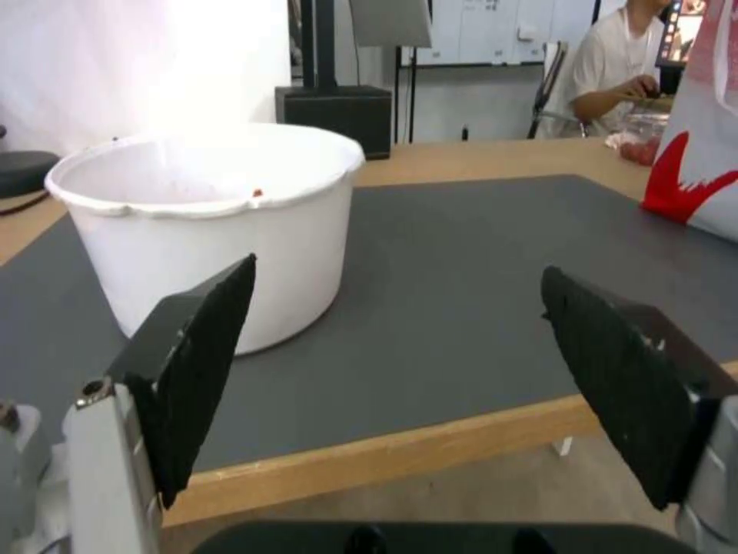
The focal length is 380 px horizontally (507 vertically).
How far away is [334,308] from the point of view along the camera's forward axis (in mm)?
331

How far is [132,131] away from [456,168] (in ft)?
2.099

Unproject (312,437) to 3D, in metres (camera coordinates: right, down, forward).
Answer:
(-0.035, 0.073, 0.226)

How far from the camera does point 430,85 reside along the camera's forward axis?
3.141 metres

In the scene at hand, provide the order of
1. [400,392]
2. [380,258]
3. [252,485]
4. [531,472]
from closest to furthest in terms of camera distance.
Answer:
[252,485]
[400,392]
[380,258]
[531,472]

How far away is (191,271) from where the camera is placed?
243mm

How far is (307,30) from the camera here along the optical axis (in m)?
0.929

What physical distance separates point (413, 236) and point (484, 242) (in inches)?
3.28

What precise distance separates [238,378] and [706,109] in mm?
557

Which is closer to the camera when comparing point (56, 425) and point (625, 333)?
point (625, 333)

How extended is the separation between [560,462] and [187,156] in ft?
4.558

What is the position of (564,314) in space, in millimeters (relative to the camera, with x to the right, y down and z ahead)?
(60, 9, 116)

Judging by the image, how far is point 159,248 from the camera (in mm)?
235

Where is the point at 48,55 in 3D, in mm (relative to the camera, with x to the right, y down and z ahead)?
(-587, -301, 677)

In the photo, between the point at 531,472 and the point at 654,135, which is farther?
the point at 531,472

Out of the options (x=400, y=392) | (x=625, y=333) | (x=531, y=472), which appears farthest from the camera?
(x=531, y=472)

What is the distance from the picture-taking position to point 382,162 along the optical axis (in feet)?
2.372

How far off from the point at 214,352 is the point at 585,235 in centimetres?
47.3

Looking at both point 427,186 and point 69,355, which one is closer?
point 69,355

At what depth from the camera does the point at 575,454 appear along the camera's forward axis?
1.344 m

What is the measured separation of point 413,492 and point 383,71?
2355 millimetres

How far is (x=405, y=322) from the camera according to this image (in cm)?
31.5

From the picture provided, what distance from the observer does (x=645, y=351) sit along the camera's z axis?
85mm
